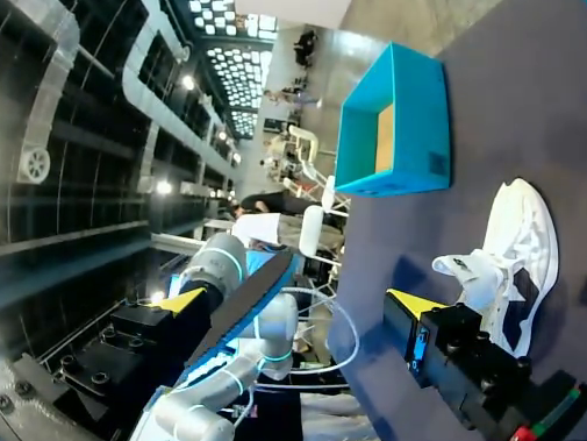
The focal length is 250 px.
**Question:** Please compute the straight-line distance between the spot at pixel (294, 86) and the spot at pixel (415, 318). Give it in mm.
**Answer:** Roughly 7255 millimetres.

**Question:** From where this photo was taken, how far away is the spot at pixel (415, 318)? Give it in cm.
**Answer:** Roughly 8 centimetres.

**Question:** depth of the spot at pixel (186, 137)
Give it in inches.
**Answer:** It's about 266 inches away.

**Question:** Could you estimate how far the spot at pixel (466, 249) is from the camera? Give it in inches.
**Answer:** Depth: 14 inches.

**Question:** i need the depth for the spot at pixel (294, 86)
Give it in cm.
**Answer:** 623 centimetres from the camera.

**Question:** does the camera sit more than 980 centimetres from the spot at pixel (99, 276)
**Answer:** no

